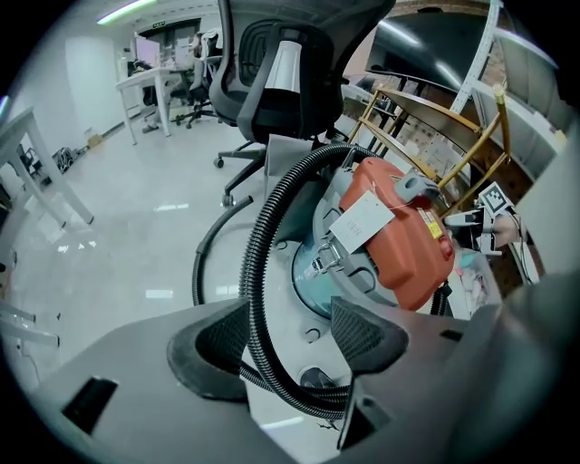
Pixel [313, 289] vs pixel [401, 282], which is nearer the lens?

Pixel [401, 282] is closer.

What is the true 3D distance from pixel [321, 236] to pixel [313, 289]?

My estimate is 18.2 centimeters.

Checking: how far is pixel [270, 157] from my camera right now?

Looks like 30.2 centimeters.

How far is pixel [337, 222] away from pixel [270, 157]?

Just about 22.5 centimeters.

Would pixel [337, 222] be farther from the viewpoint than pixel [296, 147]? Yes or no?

No

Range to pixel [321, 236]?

About 23.1 centimeters from the camera.

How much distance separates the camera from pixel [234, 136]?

Roughly 119.7 centimeters from the viewpoint.

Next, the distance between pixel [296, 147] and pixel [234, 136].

Close to 134.1 centimeters.

